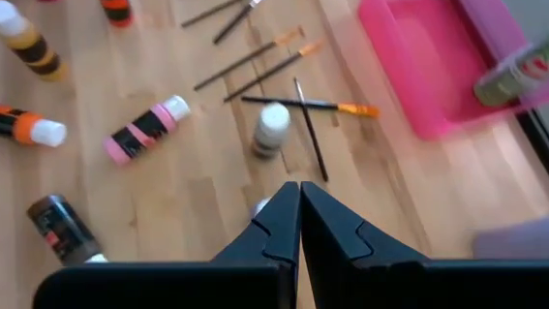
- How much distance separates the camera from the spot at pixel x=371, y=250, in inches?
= 2.5
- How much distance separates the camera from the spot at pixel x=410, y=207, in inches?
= 15.4
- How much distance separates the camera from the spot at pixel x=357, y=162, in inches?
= 15.8
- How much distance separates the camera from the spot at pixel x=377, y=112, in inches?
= 16.7
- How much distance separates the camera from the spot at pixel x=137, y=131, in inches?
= 13.5
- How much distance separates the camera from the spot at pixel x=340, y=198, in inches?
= 15.1
